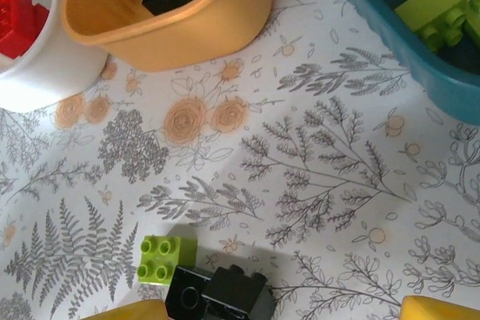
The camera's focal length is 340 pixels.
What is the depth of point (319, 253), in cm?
20.4
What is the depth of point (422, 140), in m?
0.197
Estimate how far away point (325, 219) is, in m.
0.208
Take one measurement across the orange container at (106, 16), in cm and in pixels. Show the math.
True size ~ 14.9 cm
Edge pixels: (63, 24), (263, 24)
Size in pixels = 263 - 63 = 200 px
